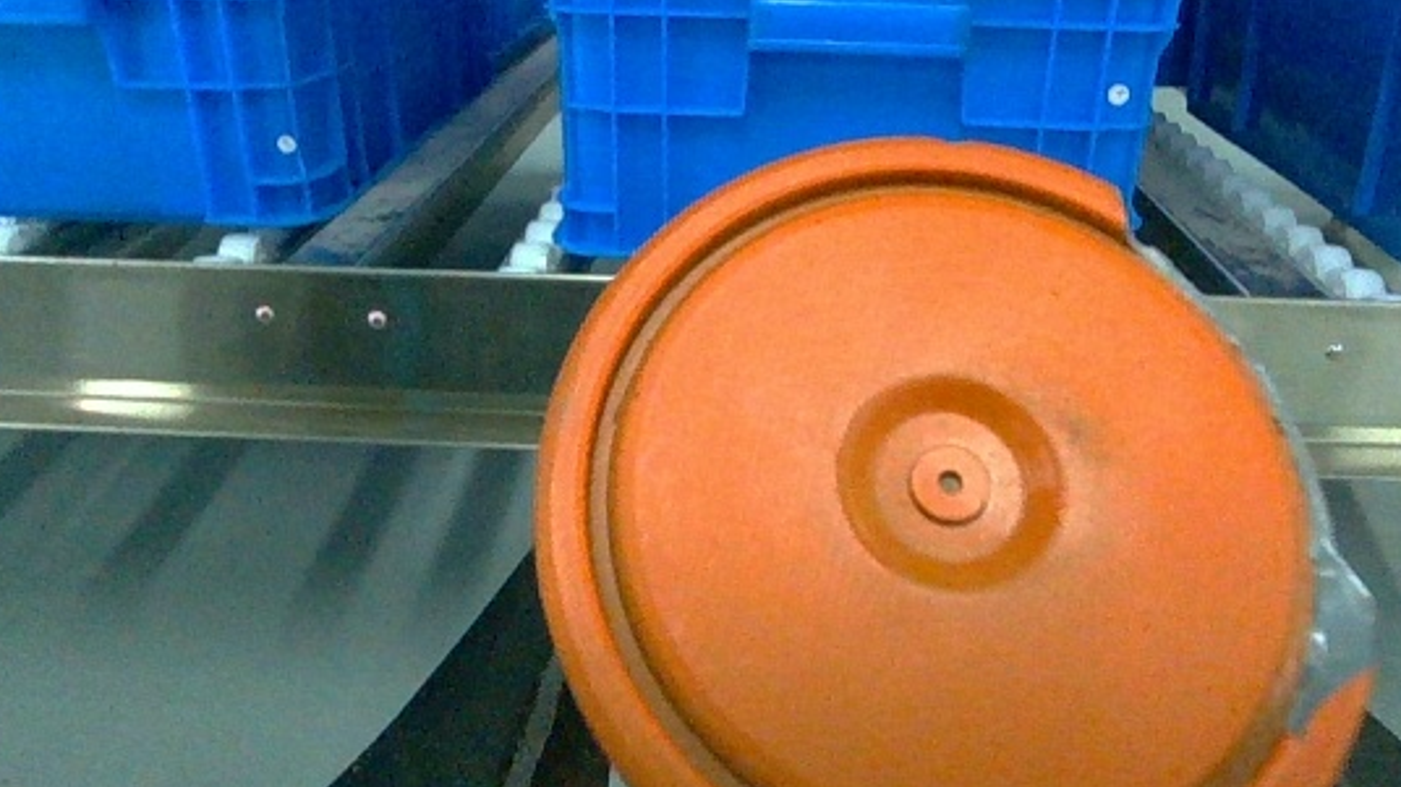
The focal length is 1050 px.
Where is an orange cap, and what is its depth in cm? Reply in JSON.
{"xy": [926, 534], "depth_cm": 6.4}
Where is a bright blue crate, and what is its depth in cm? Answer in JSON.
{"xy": [1389, 84], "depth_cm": 59.6}
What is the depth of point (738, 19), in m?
0.507
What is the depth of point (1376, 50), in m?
0.611
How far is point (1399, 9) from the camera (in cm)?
57.7
